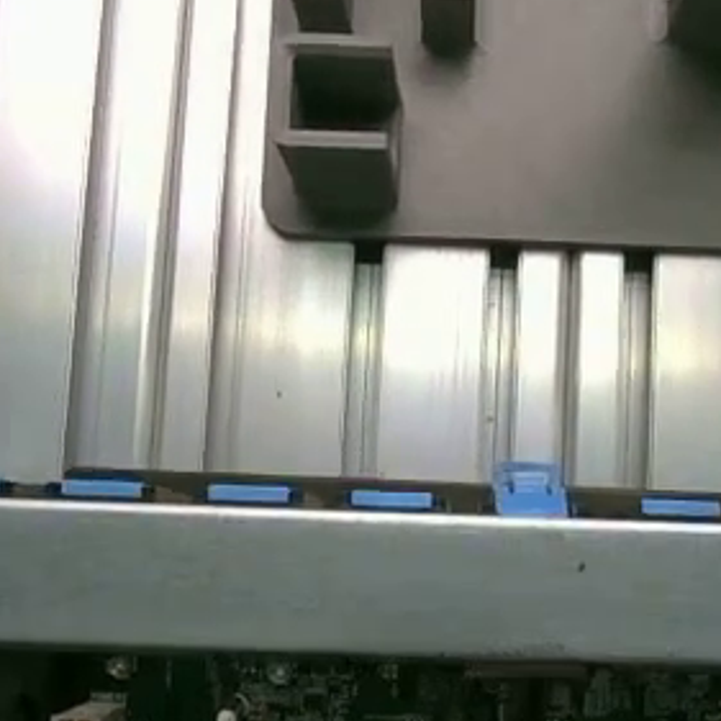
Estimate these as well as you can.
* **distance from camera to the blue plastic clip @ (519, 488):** 15.5 cm
